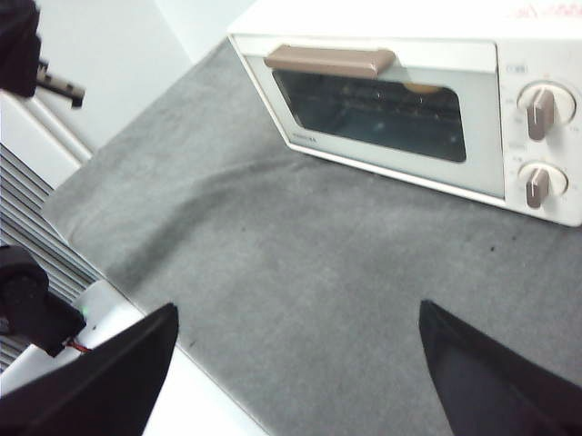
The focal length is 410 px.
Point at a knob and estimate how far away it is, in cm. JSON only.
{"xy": [548, 104], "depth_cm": 27.0}
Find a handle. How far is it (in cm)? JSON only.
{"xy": [362, 64], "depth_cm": 33.3}
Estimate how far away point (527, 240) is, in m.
0.389
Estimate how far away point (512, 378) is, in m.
0.079
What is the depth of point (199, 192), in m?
0.636
